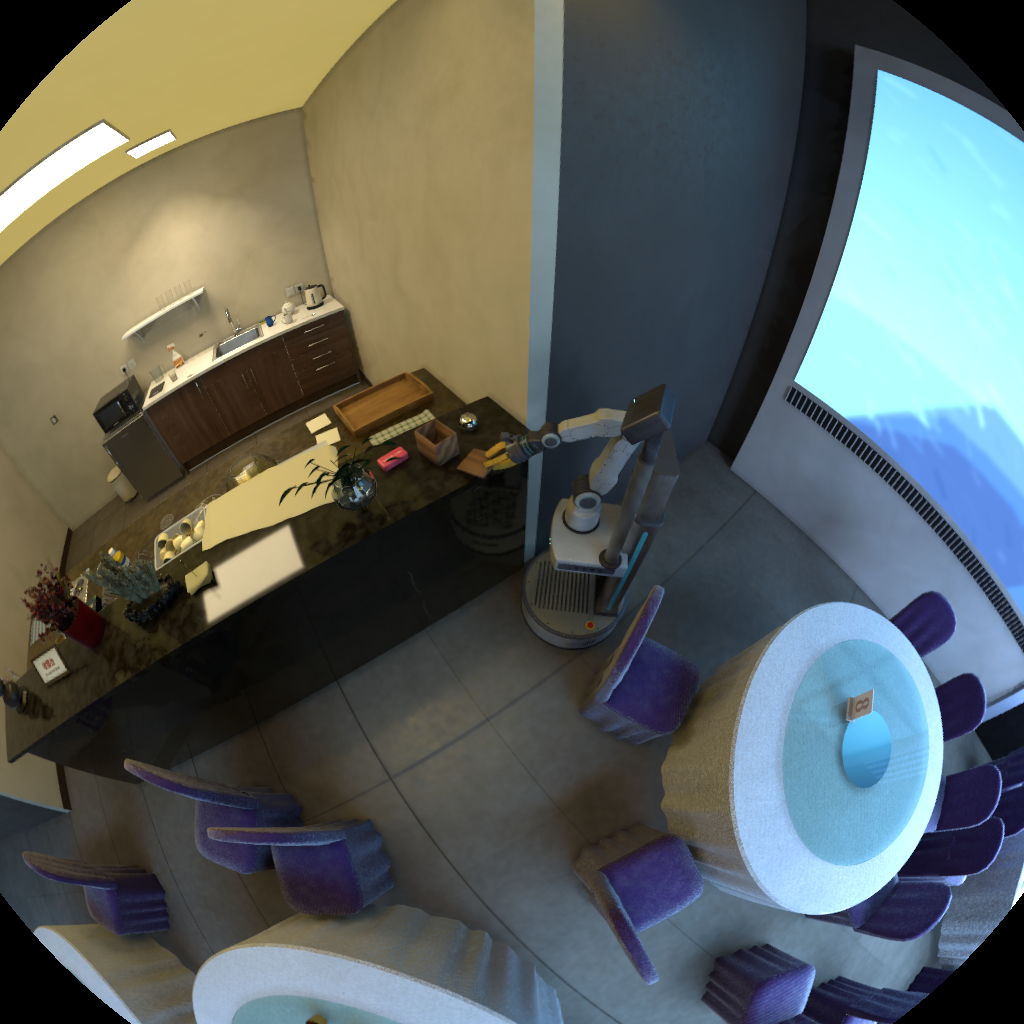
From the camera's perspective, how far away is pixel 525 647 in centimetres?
201.0

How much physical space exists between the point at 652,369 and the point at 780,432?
4.470ft

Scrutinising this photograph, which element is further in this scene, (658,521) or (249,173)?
(249,173)

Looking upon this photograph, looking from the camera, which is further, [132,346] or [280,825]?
[132,346]

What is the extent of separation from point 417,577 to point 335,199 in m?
2.85

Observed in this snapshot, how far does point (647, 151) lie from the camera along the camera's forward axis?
86.0cm

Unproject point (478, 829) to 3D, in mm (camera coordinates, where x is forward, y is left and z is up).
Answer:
(1391, 160, -1512)

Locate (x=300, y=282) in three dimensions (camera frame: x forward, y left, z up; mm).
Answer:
(2967, 2118, 2298)

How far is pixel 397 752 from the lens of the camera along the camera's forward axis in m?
1.63

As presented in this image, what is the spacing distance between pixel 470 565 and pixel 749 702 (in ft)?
4.63

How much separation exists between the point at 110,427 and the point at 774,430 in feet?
18.53

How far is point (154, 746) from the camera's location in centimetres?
114.0

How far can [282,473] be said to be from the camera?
137.4 centimetres

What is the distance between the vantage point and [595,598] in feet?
6.29

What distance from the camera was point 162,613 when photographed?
95.0 cm

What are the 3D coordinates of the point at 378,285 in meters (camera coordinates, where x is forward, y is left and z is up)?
(2.121, 0.877, 1.488)

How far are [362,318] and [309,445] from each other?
1.69 meters

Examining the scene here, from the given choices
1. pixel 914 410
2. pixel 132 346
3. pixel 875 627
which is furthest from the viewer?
pixel 132 346

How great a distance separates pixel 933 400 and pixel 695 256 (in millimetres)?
1694

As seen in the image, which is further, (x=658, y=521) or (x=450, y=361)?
(x=450, y=361)

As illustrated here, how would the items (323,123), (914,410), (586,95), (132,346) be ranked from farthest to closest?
(132,346), (323,123), (914,410), (586,95)

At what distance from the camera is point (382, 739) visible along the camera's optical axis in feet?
5.46

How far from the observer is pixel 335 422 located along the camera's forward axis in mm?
1822
